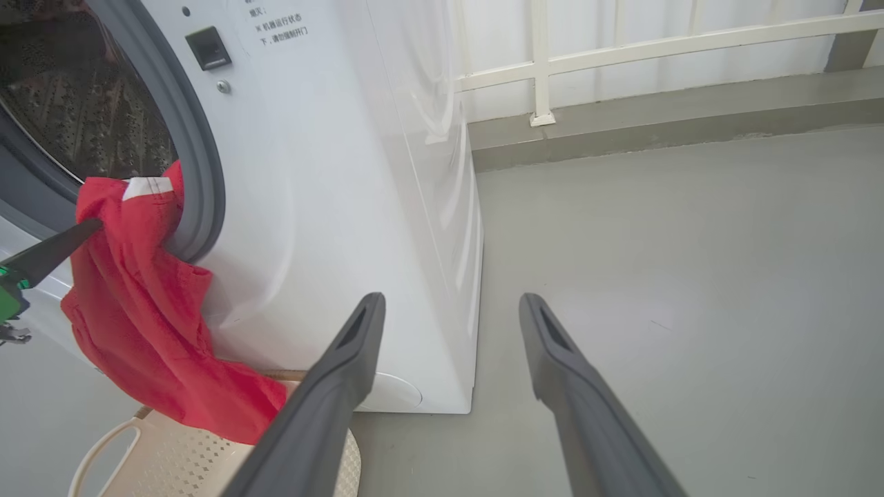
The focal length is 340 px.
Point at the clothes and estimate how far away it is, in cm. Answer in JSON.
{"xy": [139, 304], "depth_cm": 29.7}
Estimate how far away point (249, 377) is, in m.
0.37
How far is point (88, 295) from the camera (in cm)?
30.4
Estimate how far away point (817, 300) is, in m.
0.46
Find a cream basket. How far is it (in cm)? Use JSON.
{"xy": [172, 460], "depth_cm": 42.4}
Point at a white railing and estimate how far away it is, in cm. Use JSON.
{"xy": [620, 49], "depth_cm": 85.2}
